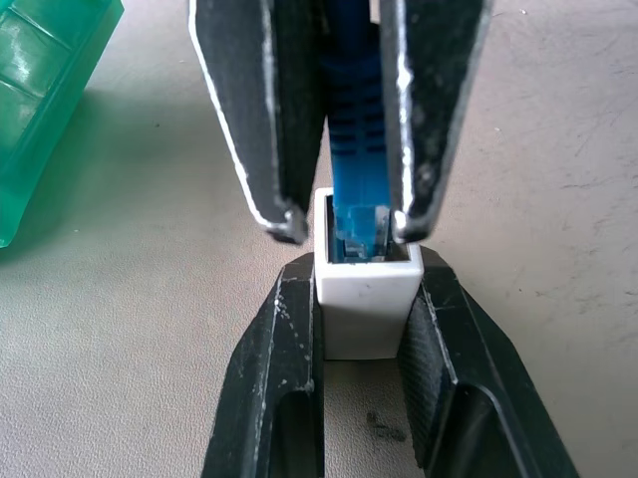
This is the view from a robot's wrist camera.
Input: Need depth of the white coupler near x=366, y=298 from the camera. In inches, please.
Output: 2.8 inches
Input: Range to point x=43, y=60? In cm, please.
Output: 11.8 centimeters
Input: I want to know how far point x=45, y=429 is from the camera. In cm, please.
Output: 8.3 centimeters
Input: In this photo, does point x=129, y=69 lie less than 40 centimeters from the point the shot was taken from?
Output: Yes
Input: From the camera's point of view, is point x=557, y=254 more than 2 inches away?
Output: Yes
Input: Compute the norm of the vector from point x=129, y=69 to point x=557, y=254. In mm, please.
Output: 187 millimeters
